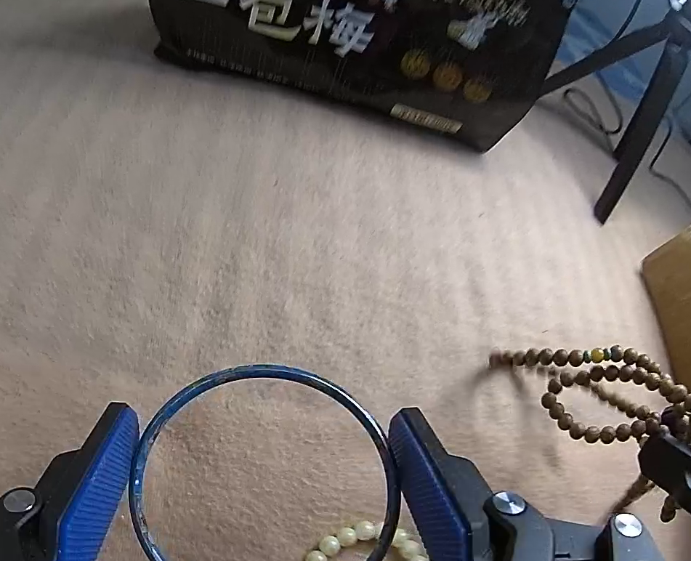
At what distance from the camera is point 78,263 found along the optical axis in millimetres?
166

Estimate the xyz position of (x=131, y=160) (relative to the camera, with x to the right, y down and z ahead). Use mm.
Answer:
(-104, -61, 198)

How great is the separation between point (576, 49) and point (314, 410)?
0.659m

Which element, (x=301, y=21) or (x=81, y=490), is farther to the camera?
(x=301, y=21)

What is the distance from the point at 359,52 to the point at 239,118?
7.9 cm

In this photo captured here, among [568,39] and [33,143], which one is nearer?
[33,143]

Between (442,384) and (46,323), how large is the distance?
17.3cm

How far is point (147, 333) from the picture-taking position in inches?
6.44

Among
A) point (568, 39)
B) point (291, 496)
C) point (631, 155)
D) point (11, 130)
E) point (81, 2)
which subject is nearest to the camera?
point (291, 496)

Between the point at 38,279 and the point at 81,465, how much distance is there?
4.54 inches

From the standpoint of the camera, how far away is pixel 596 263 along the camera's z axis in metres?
0.282

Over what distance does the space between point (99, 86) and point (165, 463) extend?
8.28 inches

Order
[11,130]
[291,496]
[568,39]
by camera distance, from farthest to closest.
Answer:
[568,39] > [11,130] > [291,496]

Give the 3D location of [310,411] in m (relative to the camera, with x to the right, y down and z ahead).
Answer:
(-0.013, 0.052, 0.172)

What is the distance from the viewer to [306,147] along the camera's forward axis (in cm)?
23.8

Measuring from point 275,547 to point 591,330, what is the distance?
0.218 m

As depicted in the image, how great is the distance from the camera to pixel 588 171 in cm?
34.0

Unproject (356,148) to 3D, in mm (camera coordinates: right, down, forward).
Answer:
(8, -75, 249)

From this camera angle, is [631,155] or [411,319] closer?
[411,319]

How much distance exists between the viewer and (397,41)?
0.229 meters

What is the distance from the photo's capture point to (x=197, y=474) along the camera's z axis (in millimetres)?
147

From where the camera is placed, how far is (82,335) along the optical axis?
0.154 metres

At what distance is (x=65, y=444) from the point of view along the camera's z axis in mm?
133
